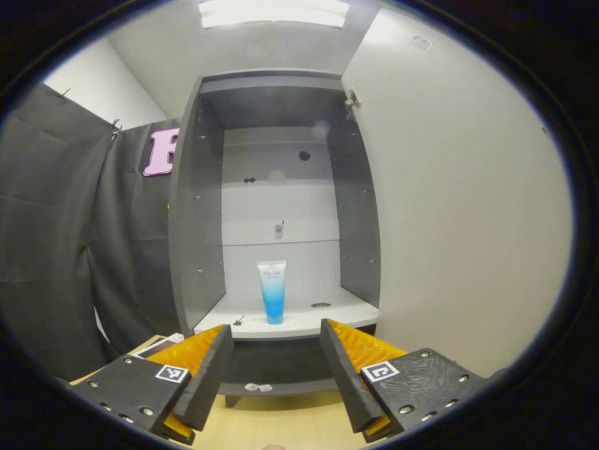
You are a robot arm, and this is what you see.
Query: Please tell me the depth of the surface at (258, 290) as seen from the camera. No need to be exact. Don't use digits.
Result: fifty-nine centimetres
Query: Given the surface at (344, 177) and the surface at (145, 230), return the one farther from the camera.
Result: the surface at (145, 230)
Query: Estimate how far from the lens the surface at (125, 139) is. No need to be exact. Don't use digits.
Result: seventy-eight centimetres
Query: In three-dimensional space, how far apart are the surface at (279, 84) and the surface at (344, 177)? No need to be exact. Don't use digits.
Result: thirty-four centimetres
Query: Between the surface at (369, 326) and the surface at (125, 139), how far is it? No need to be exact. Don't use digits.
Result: one hundred fifty-six centimetres
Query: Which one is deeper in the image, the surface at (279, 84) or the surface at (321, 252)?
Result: the surface at (321, 252)
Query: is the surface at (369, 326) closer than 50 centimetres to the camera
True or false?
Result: true
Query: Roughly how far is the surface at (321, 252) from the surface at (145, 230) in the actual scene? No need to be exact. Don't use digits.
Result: eighty-two centimetres
